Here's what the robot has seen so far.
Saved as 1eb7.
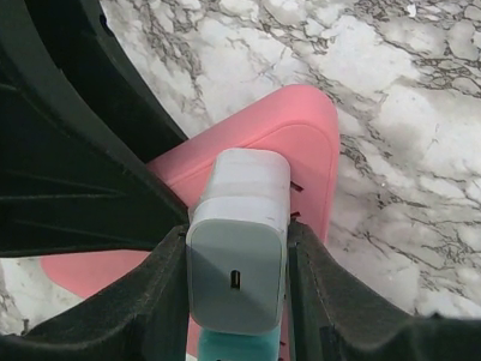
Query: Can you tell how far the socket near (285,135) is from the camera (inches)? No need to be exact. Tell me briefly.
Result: That's 6 in.
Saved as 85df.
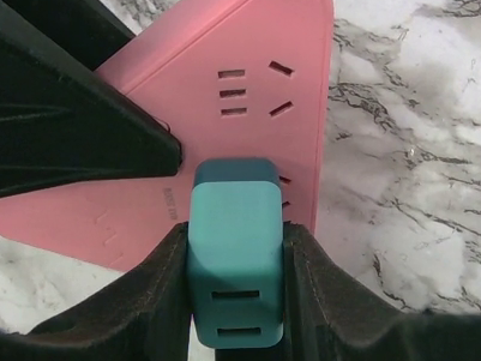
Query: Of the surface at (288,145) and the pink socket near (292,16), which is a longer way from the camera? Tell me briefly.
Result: The surface at (288,145) sits farther back.
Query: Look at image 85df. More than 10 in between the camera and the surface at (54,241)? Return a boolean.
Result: false
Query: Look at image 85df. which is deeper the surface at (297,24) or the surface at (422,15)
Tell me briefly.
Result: The surface at (422,15) is deeper.
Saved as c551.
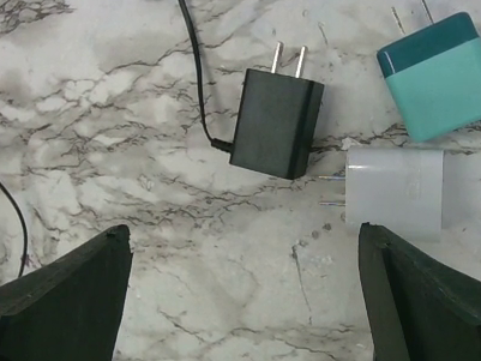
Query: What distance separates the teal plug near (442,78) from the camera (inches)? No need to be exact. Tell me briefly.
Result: Roughly 7 in.
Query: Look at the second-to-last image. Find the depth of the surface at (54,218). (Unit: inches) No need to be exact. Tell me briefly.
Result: It's about 6 in away.
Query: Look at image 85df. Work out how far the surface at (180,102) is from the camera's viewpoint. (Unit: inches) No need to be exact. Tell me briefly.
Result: That's 5 in.
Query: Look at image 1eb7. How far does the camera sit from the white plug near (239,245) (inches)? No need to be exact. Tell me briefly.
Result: The depth is 5 in.
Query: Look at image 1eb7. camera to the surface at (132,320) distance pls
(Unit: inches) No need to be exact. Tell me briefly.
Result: Approximately 3 in.
